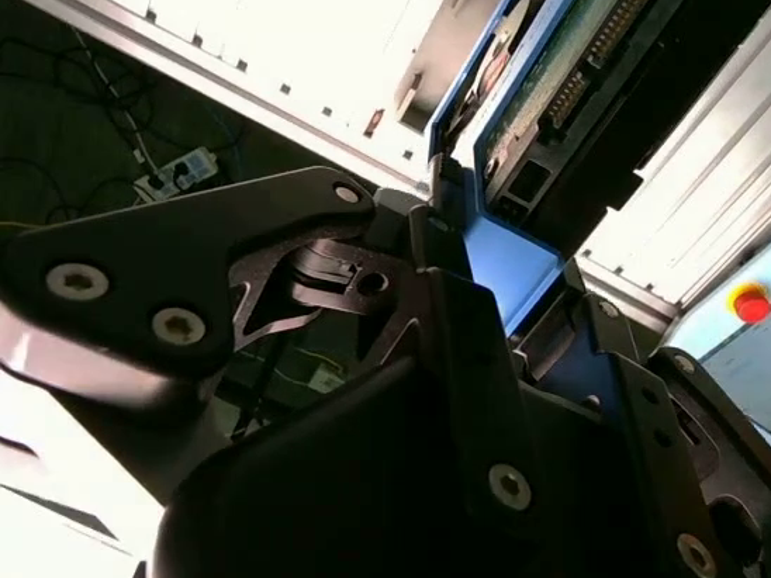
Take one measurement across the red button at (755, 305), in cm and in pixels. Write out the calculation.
Physical span ≈ 2.9 cm
Opposite edges: (737, 315), (767, 300)
Span in pixels = √((767 − 737)² + (315 − 300)²) = 34 px
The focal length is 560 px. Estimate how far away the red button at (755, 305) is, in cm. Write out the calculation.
Distance from the camera = focal length × physical span / span in pixels = 560 × 2.9 / 34 = 47.8 cm
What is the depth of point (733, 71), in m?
0.450
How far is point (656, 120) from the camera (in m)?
0.115
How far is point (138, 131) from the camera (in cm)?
135.2
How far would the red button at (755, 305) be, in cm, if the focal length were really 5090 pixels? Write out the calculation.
Distance from the camera = focal length × physical span / span in pixels = 5090 × 2.9 / 34 = 434.1 cm
